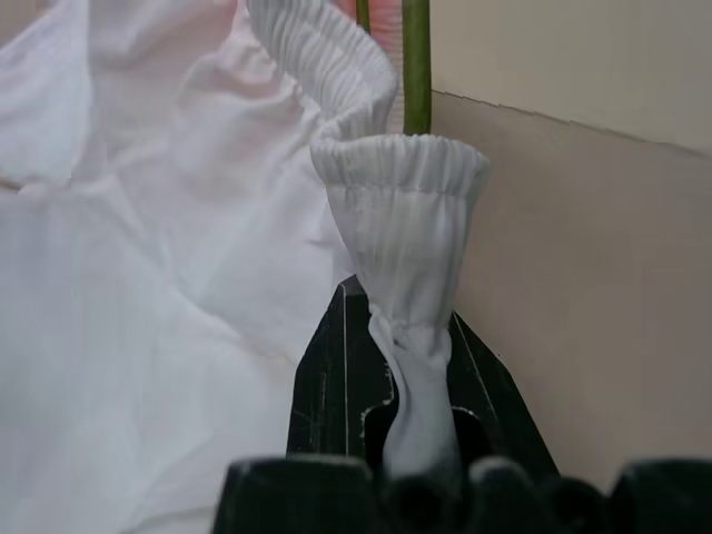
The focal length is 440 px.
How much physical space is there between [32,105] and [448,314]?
29.9 cm

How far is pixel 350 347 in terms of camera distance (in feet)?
0.21

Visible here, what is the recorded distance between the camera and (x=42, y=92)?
25.4 centimetres

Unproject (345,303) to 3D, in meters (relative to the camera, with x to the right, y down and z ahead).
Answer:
(-0.001, 0.006, 0.068)

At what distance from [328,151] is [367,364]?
0.103 feet

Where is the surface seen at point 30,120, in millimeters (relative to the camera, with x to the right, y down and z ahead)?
(-191, -86, 258)

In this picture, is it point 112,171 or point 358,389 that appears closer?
point 358,389

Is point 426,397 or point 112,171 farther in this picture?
point 112,171

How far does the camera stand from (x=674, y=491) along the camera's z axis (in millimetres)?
46

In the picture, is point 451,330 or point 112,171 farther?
point 112,171

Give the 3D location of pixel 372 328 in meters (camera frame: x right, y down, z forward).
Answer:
(0.003, 0.009, 0.065)

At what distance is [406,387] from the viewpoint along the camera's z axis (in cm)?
6.1

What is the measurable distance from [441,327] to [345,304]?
0.048 ft

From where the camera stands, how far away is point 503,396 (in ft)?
0.20

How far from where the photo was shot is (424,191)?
6.1 centimetres

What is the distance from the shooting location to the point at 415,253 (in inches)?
2.46

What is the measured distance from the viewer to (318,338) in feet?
0.21

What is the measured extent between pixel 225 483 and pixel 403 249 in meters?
0.04

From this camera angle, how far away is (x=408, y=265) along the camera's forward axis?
0.06 meters
